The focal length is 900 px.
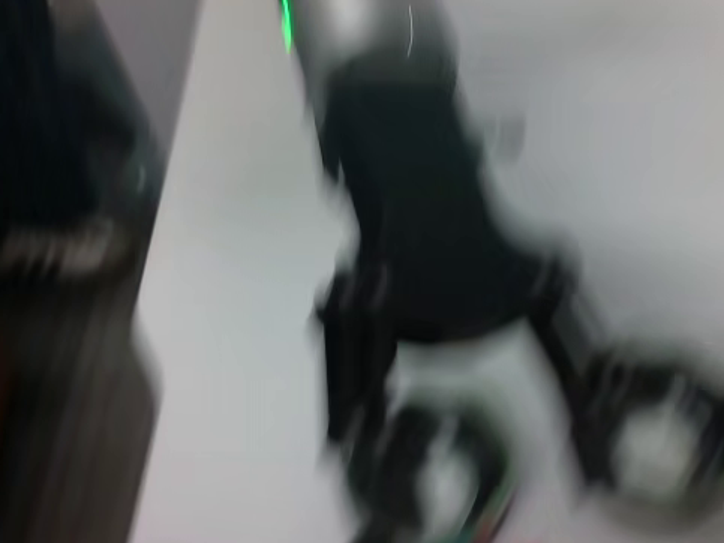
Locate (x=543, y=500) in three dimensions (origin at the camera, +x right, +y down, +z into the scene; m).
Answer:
(0.080, 0.101, 0.399)

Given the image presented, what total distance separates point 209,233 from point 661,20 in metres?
0.29

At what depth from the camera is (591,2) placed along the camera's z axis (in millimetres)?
551

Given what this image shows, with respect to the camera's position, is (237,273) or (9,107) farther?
(9,107)

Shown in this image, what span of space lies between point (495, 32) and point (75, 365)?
1015 millimetres

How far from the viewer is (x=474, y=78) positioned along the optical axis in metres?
0.53

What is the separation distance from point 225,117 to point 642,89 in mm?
242

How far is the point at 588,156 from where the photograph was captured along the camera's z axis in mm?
493

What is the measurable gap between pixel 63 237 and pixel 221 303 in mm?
1011

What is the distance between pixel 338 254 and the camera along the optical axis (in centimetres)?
48.4

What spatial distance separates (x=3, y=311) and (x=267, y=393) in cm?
112.0

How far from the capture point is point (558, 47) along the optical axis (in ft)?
1.76

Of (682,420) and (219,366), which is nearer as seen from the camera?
(682,420)

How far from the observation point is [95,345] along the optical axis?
1393 mm

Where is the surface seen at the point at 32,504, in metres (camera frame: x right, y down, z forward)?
(-0.451, 0.320, 1.273)

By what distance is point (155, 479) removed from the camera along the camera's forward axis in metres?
0.43

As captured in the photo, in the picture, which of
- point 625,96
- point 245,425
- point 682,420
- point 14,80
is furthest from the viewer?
point 14,80

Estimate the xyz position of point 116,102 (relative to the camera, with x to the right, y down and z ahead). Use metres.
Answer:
(-0.374, -0.257, 1.409)

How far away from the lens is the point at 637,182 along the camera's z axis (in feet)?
1.57

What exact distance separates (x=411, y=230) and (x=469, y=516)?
0.445 feet

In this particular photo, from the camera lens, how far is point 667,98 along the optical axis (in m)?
0.51

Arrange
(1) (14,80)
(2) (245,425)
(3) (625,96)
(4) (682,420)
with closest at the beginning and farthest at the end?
(4) (682,420) < (2) (245,425) < (3) (625,96) < (1) (14,80)

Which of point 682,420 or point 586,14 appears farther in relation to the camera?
point 586,14
